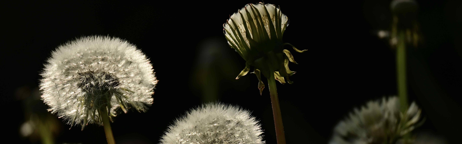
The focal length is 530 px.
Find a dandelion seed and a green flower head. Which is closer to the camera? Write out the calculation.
Dandelion seed: at (97, 79), depth ≈ 21.5 cm
Green flower head: at (261, 40), depth ≈ 18.9 cm
Depths: 18.9 < 21.5
Closer to the camera: green flower head
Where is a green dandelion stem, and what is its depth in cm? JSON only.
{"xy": [402, 72], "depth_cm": 21.5}
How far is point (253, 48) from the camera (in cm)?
19.0
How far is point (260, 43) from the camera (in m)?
0.189
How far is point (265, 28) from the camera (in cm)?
19.0
